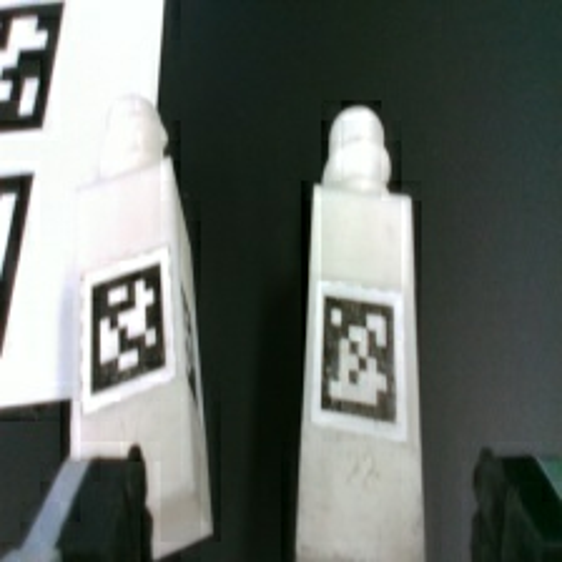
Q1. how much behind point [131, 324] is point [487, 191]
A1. about 0.050 meters

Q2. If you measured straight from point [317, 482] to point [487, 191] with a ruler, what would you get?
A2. about 0.109 meters

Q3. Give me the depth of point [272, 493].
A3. about 0.127 meters

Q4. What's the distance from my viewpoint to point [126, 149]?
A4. about 0.137 meters

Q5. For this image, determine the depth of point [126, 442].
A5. about 0.100 meters

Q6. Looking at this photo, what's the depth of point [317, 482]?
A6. about 0.096 meters

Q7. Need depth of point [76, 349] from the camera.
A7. about 0.110 meters

